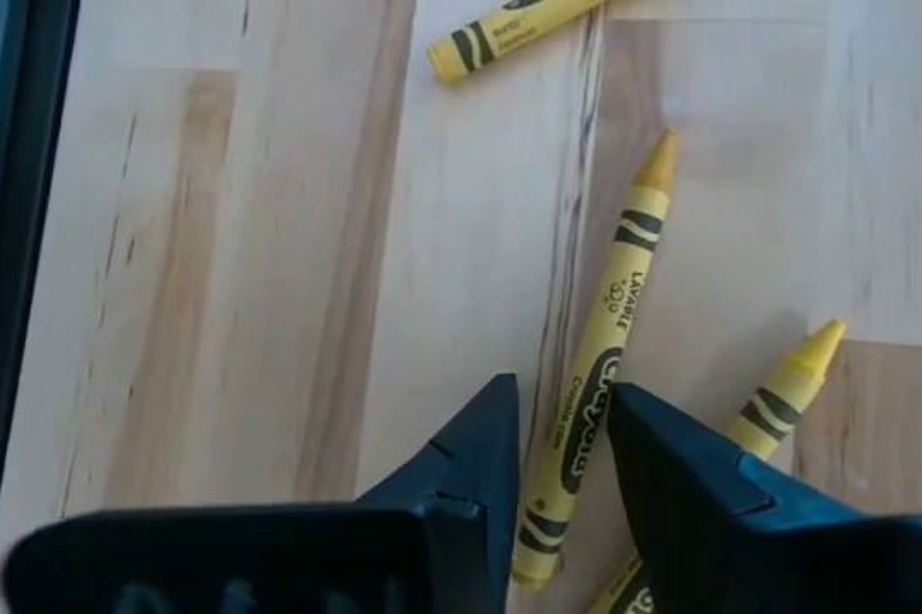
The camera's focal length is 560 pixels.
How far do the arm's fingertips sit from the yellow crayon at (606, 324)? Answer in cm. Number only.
1.7
